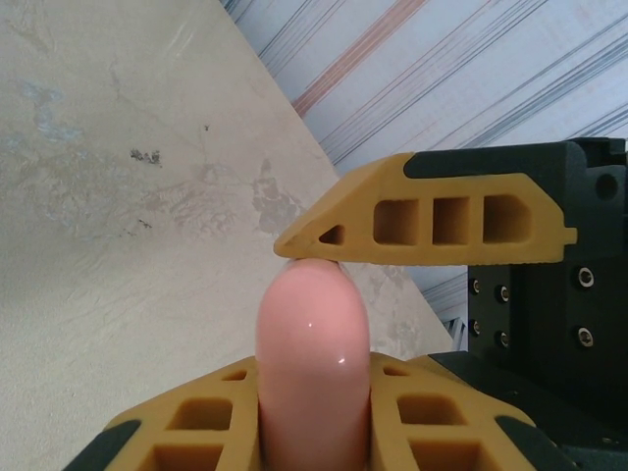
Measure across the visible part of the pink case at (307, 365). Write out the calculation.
Physical size ≈ 1.9 cm
Edge pixels: (258, 365), (368, 365)
Apparent size = 368 - 258 = 110 px
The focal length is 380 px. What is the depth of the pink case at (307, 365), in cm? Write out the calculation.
Depth = focal length * physical size / apparent size = 380 * 1.9 / 110 = 6.6 cm
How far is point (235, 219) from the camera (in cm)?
40.0
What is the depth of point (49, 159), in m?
0.29
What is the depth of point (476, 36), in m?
0.54
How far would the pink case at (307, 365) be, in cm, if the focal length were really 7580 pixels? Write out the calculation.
Depth = focal length * physical size / apparent size = 7580 * 1.9 / 110 = 130.9 cm
